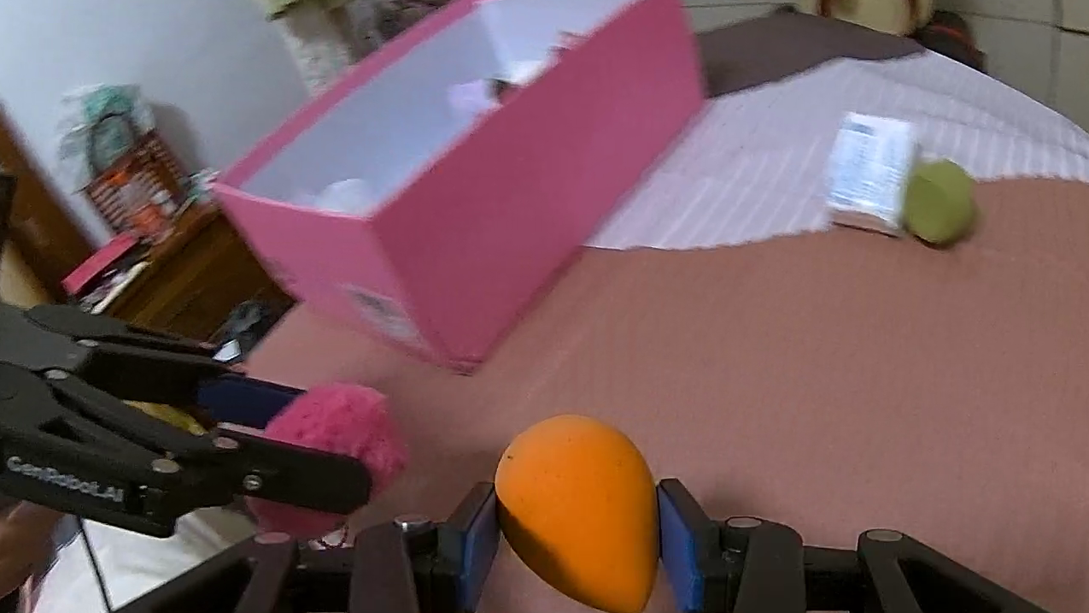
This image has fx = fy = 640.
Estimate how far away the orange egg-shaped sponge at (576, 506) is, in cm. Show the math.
Physical size ≈ 4.1 cm
Edges: (576, 415), (576, 599)
Size in pixels = 599 − 415 = 184 px
Depth = focal length × physical size / size in pixels = 640 × 4.1 / 184 = 14.3 cm
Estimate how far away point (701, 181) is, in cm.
38.6
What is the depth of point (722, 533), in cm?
10.6
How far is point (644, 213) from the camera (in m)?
0.383
